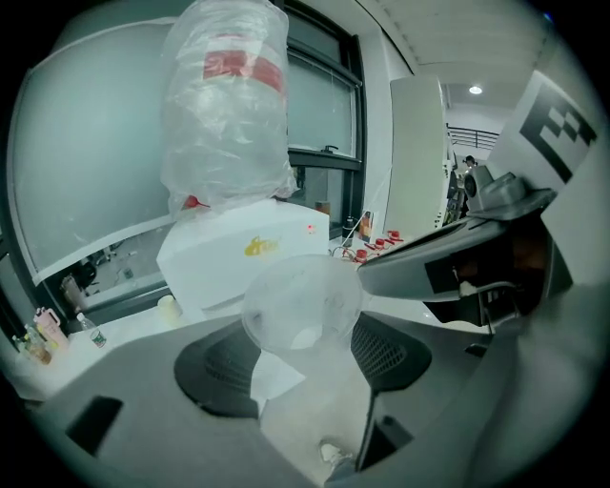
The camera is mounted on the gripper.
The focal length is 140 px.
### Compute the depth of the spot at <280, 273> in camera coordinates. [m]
0.099 m

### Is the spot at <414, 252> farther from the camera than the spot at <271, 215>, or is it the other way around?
The spot at <271, 215>

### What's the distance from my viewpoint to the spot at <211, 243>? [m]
0.169 m

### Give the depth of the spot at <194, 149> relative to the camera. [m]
0.151 m

